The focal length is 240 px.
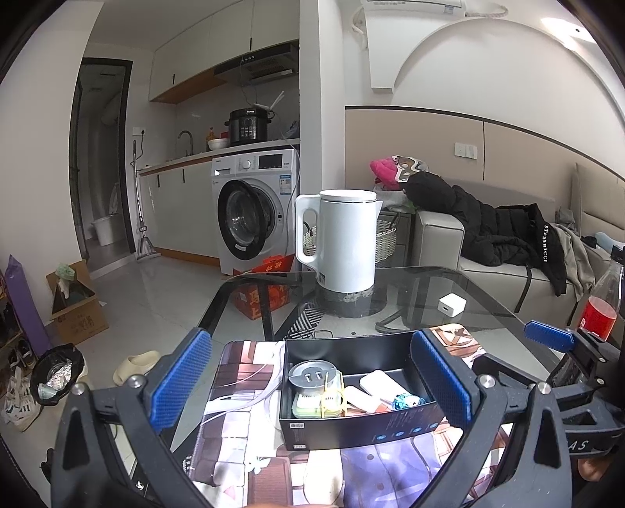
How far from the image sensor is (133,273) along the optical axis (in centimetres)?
165.7

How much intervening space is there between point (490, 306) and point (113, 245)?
3456 mm

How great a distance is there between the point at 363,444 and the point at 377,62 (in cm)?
195.3

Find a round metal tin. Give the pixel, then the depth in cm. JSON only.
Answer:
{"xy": [312, 376], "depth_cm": 25.5}

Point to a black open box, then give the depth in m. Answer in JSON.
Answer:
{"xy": [352, 427], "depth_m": 0.180}

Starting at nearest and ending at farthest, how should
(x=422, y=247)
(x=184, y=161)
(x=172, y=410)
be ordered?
(x=172, y=410) < (x=422, y=247) < (x=184, y=161)

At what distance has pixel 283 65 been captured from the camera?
139.7cm

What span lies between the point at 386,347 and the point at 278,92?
2.043 meters

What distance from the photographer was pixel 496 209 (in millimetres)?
1039

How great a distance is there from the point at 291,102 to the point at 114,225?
2.771 meters

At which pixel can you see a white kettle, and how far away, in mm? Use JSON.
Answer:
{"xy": [343, 242], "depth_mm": 512}

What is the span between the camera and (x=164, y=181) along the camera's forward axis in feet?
5.712

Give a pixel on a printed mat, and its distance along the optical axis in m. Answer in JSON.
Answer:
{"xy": [234, 449], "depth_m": 0.192}

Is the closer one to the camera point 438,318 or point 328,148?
point 438,318

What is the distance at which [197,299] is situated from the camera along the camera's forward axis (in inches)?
52.79

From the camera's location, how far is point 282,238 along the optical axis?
4.495 feet

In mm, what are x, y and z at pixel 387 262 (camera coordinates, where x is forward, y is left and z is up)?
(1154, -381, -14)

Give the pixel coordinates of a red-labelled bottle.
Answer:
[600,309]

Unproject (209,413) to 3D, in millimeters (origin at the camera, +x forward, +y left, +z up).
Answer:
(235, 127, -191)

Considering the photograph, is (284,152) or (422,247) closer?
(422,247)

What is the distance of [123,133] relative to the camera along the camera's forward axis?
1537 mm

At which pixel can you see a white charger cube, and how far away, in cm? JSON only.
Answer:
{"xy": [452, 304], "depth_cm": 43.0}

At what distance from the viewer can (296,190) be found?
4.194 ft
